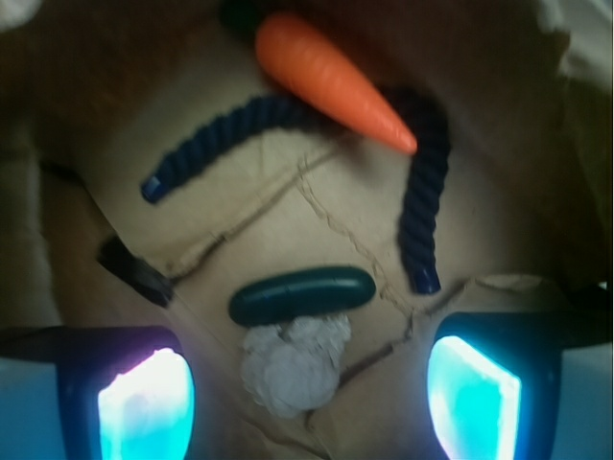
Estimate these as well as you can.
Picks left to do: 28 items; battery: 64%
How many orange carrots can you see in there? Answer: Just one carrot.
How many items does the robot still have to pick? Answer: It has 28 items left to pick.
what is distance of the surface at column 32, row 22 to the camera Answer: about 5.0 inches
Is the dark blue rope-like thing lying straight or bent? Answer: Bent
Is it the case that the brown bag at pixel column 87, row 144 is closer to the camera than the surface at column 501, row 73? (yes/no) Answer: no
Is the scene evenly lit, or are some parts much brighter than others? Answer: It's uneven, with a dim scene and very bright glowing areas near the bottom.
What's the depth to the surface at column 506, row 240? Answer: about 6.5 inches
